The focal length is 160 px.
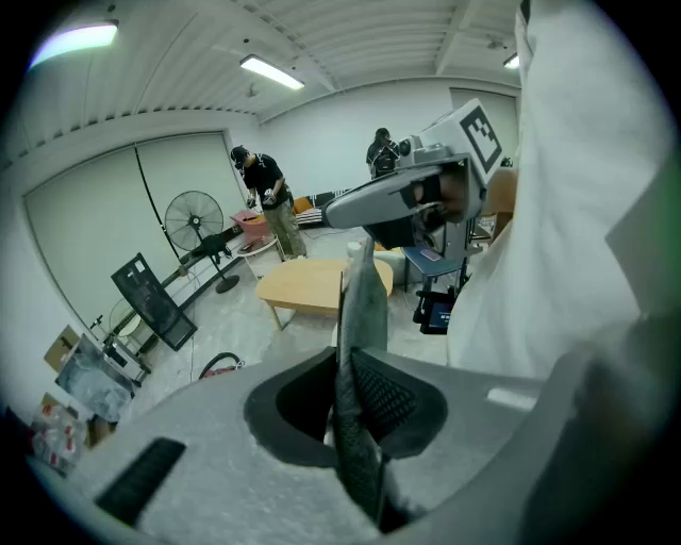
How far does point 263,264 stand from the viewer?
82.29 inches

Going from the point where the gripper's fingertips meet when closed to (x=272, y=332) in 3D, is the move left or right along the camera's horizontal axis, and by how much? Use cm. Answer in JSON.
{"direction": "left", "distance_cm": 62.3}

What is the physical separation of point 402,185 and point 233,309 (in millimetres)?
2164

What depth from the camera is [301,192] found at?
3.709 metres

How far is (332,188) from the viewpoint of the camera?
348.1 cm

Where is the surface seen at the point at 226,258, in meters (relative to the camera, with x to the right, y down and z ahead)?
(-2.126, -0.174, 2.619)

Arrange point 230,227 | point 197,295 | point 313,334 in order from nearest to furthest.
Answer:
point 313,334 → point 197,295 → point 230,227

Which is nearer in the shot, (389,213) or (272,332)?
(389,213)

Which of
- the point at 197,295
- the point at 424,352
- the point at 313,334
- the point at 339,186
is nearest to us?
the point at 424,352

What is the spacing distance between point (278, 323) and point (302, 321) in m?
0.219

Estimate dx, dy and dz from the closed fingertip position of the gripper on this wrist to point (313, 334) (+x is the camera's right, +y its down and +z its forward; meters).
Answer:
(-0.233, 0.505, 1.152)

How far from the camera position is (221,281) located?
229.1cm

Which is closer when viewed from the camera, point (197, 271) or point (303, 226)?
point (197, 271)

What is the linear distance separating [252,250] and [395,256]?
170.1 cm

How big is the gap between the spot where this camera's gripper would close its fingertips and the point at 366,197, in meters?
0.110

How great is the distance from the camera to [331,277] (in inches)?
43.78

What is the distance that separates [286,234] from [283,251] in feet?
1.068

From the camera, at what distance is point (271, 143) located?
3.112 metres

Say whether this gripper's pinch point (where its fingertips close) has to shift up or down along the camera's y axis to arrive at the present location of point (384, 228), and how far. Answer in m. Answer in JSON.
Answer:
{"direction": "up", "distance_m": 0.098}

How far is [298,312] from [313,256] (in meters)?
1.111

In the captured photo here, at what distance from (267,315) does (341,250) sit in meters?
1.367

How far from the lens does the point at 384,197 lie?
0.388ft

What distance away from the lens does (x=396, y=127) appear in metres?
2.418

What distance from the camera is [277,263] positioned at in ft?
7.322

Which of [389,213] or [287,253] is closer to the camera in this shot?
[389,213]

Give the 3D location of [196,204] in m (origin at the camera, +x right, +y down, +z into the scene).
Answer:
(-1.901, -0.827, 1.615)

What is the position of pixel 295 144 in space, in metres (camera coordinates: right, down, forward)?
(-1.021, -2.794, 3.039)
